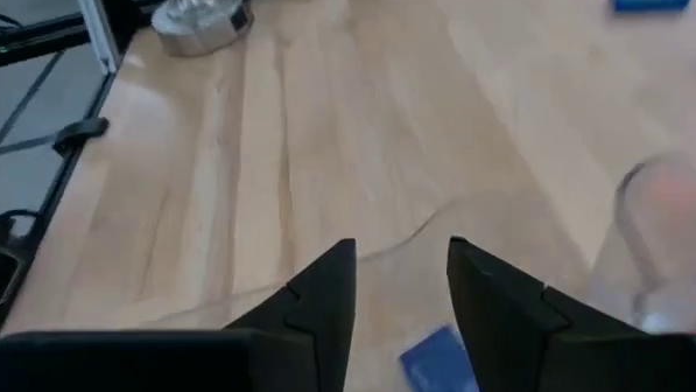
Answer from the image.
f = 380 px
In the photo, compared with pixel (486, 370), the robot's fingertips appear higher.
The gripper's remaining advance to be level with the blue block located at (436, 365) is 60 millimetres.
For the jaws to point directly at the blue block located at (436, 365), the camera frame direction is down.
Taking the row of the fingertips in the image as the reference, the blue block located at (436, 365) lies below it.
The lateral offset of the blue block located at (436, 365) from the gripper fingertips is 29 millimetres to the right.
